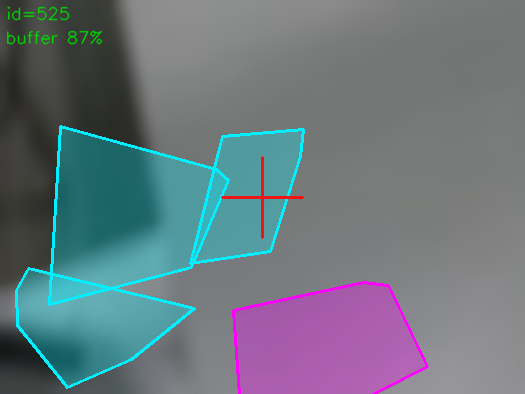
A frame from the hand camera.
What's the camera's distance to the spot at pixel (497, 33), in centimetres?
29.4 cm
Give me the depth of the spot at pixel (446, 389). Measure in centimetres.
28.3 cm
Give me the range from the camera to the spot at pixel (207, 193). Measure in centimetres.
32.5 cm
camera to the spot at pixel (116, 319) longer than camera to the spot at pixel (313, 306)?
Yes
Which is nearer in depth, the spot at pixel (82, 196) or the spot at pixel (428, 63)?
The spot at pixel (428, 63)
